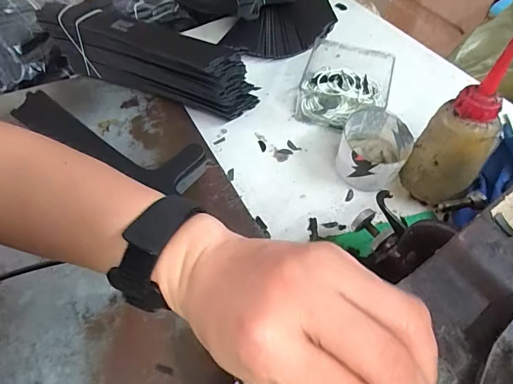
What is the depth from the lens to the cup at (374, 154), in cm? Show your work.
Edges: (393, 113), (349, 185)
Physical size across the view ~ 8.9 cm
Size in the image = sqrt((393 - 349)**2 + (185 - 113)**2) = 84 px
Focal length ~ 390 px
Depth = focal length * physical size / size in the image = 390 * 8.9 / 84 = 41.3 cm
